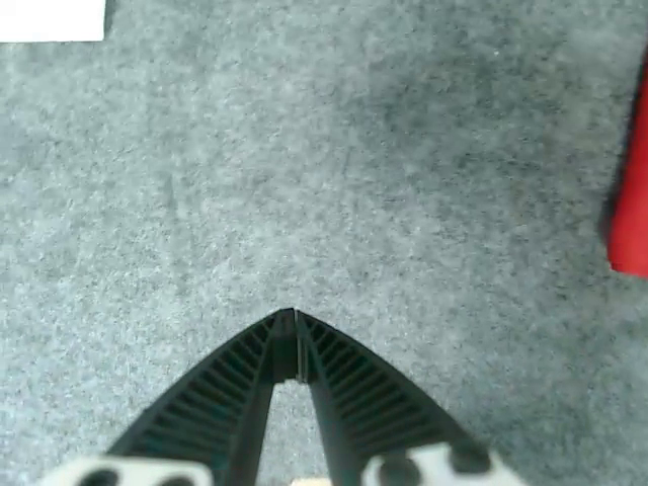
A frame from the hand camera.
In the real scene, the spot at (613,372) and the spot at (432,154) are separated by 13.5cm, point to point.
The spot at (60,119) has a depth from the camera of 20.9cm.
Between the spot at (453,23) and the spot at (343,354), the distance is 15.2cm.
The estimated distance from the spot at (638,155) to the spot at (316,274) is 14.4cm.
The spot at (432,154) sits 20.4cm from the camera.
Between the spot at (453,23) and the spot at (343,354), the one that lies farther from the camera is the spot at (453,23).
